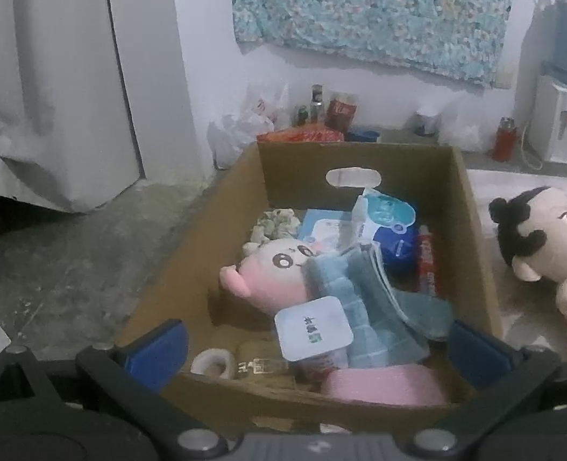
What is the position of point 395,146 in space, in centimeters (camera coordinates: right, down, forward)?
(15.0, -11.4, 52.2)

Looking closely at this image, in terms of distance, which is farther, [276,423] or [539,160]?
[539,160]

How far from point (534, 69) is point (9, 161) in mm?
2198

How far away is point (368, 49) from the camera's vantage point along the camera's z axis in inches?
65.07

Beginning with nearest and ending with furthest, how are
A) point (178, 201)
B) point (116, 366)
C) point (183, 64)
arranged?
point (116, 366) < point (183, 64) < point (178, 201)

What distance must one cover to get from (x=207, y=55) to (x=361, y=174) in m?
1.169

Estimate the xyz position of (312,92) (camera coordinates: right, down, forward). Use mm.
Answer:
(129, -647, 1821)

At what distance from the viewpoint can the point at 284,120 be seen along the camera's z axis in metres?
1.707

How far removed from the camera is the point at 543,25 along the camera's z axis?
4.460 feet

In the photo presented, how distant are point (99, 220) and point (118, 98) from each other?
1.533ft

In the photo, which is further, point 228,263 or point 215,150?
point 215,150

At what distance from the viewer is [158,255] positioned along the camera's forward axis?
1217mm

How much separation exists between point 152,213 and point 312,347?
1.206 m

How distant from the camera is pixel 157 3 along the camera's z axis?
3.889 feet

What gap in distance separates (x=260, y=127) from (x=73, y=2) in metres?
0.890

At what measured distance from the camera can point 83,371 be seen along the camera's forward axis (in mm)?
85

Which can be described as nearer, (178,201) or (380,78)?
(178,201)

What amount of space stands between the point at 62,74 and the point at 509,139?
1737mm

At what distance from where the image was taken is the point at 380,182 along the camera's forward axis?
55.4 centimetres

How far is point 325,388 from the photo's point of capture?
0.324 m

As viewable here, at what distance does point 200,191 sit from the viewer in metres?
1.508

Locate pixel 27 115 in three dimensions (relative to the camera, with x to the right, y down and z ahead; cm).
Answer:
(-87.8, -38.4, 112.9)

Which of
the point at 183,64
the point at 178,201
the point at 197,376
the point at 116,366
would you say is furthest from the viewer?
the point at 178,201
